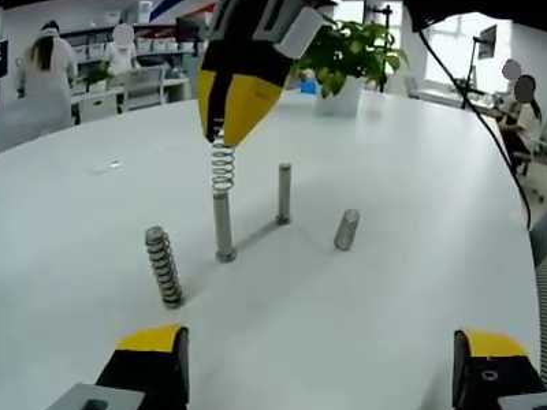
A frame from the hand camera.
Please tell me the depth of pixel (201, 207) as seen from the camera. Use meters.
0.314

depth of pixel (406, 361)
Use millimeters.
138

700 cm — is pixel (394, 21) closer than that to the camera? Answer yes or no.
Yes.

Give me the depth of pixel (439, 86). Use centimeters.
384.9

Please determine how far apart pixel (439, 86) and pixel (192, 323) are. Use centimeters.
498.8

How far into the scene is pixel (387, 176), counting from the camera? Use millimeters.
394

